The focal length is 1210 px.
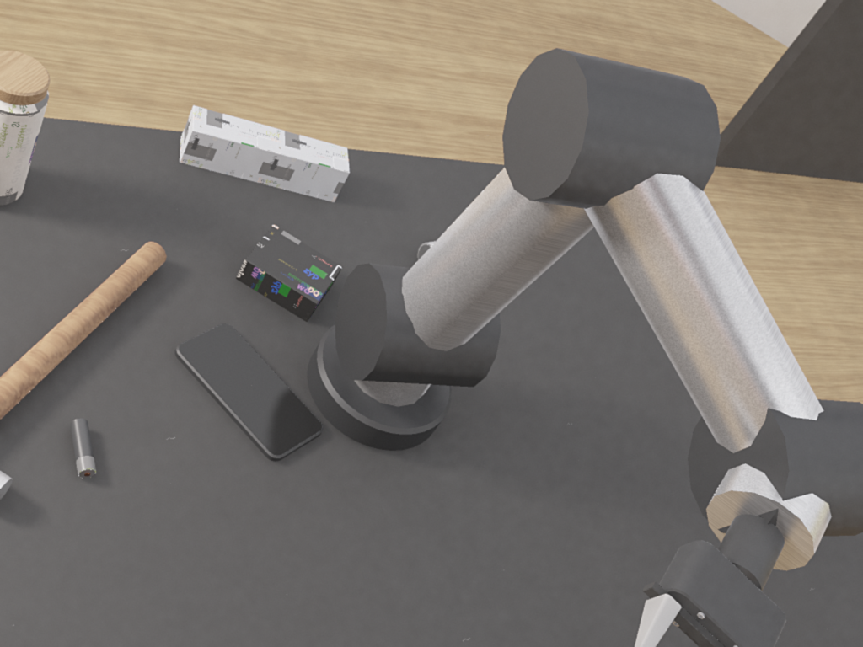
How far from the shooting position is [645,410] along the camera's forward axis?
134.6 cm

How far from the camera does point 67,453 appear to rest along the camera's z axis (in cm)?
99.4

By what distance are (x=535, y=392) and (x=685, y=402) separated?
0.206m

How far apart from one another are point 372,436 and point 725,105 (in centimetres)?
249.7

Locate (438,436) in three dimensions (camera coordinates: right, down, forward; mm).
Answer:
(7, 111, 1185)

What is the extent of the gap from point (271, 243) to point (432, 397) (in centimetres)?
22.7

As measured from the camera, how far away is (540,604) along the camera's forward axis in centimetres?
110.5

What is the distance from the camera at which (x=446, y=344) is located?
106.5 cm

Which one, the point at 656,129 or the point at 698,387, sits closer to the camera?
the point at 656,129

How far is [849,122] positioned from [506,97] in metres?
0.940

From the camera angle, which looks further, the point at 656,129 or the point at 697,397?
the point at 697,397

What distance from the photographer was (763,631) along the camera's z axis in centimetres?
83.5

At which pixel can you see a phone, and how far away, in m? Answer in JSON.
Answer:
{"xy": [249, 391], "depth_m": 1.109}

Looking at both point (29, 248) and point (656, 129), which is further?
point (29, 248)

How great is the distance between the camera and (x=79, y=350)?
3.498ft

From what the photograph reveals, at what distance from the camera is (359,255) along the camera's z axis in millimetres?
1307

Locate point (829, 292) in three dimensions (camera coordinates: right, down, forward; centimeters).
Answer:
(96.9, -7.5, 295.0)

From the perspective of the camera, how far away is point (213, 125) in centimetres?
126.7
